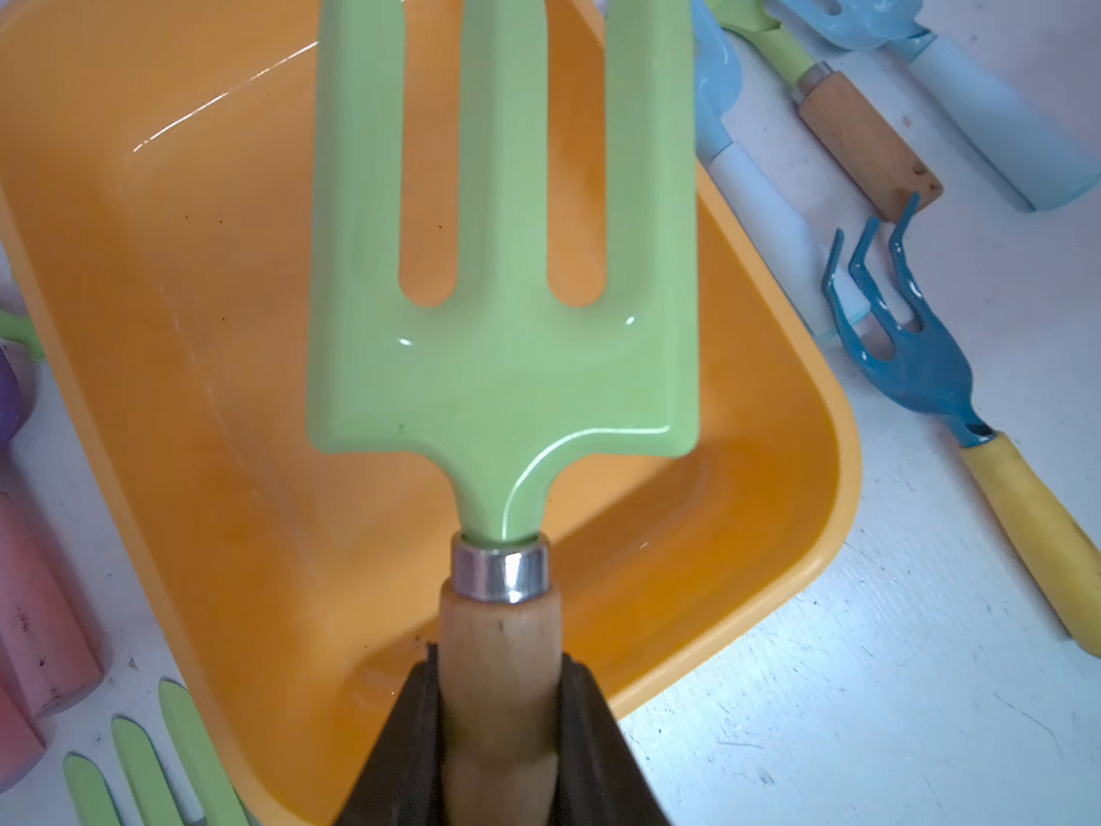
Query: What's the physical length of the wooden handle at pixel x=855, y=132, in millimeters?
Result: Roughly 71 mm.
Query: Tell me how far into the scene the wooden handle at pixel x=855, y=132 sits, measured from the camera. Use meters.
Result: The depth is 0.245 m.
